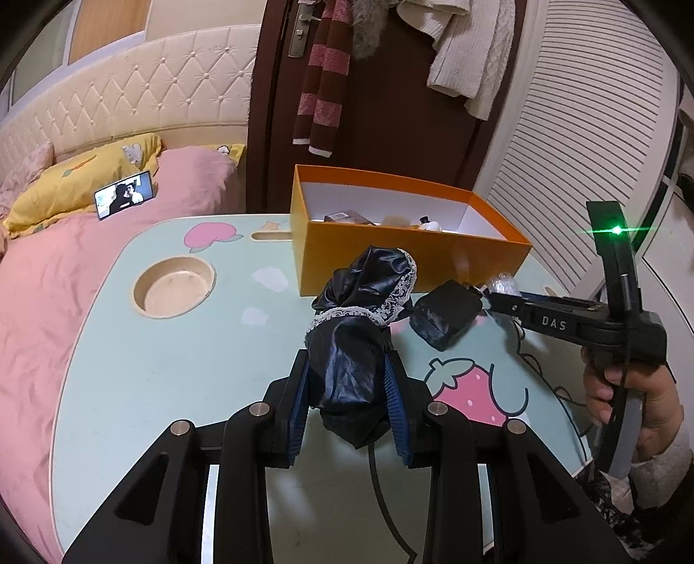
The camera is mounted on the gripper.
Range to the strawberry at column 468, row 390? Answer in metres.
0.167m
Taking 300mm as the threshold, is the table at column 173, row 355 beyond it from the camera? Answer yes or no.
no
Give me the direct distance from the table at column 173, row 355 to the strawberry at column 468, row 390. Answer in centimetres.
20.5cm
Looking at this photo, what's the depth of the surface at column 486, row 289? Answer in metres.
0.235m
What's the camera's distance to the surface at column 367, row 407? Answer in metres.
0.100m
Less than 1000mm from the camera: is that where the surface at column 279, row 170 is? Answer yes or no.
yes
